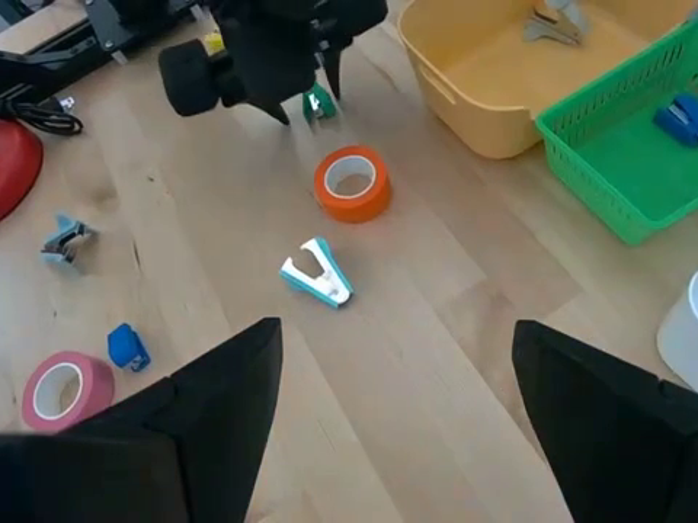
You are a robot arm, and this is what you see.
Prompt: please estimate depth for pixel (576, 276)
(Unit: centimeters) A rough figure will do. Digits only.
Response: 33

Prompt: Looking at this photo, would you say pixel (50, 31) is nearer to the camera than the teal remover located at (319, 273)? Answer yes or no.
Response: No

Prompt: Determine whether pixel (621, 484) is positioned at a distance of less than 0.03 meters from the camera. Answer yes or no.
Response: No

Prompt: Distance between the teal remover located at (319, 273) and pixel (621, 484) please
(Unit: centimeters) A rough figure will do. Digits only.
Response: 32

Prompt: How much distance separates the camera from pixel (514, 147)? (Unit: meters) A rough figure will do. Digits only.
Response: 0.36

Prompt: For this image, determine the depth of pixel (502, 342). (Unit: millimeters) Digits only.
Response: 324

